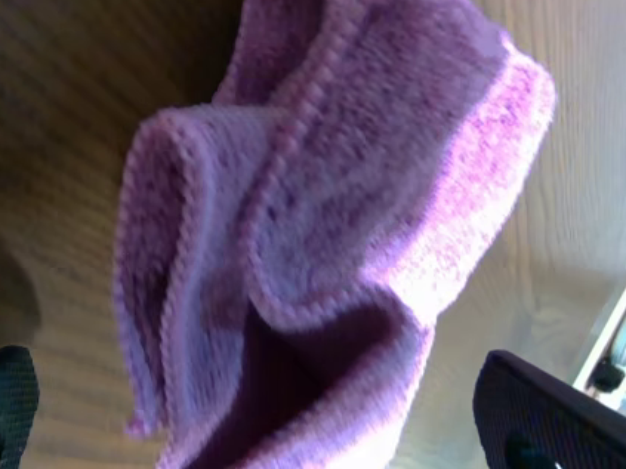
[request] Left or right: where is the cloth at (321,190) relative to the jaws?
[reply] right
